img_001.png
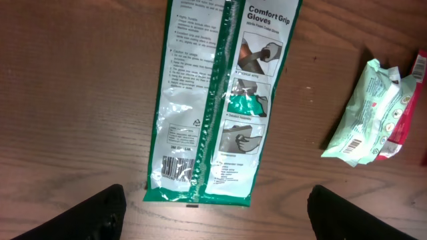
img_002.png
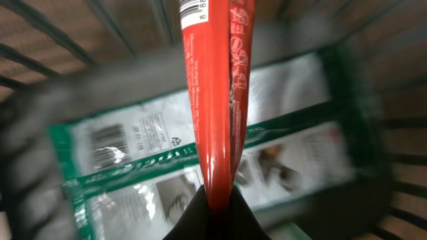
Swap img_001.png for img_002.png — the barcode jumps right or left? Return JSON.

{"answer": "left"}

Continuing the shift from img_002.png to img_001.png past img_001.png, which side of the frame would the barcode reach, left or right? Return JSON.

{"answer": "right"}

